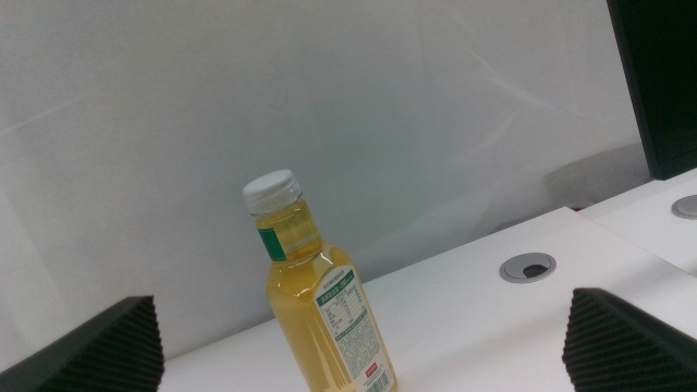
I want to know the distance between the gripper fingertips and the bottle near column 316, row 294. Use meters.
0.229 meters from the fingertips.
